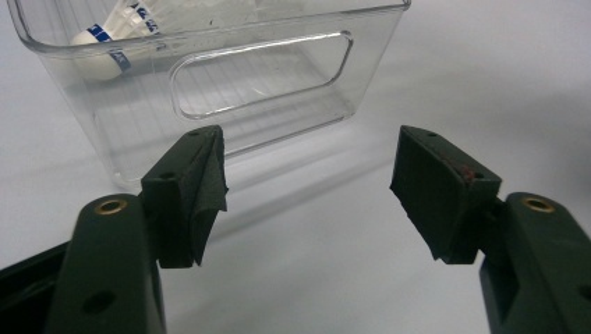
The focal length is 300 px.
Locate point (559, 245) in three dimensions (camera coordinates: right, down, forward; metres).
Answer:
(0.053, 0.016, 0.060)

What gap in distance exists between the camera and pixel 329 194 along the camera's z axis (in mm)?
170

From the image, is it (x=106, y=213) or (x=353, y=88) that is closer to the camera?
(x=106, y=213)

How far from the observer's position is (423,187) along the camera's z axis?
93 millimetres

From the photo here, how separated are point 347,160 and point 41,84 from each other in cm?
18.6

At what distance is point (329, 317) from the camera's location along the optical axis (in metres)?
0.133

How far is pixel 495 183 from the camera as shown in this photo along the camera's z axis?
0.075 metres

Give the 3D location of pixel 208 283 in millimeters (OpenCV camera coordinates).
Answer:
(-38, 51, 132)

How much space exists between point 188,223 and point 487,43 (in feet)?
1.179

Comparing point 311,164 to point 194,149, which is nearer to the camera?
point 194,149

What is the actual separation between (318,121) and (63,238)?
0.486 feet

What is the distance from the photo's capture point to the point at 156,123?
0.126m

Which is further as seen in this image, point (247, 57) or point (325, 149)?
point (247, 57)

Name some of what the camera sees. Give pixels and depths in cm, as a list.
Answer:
- shuttlecock (98, 63): 9.3 cm
- bin (265, 84): 21.0 cm

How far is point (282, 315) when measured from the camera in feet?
0.427

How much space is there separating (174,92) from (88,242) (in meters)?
0.074

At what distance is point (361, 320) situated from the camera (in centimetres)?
13.5

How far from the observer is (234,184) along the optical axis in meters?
0.162
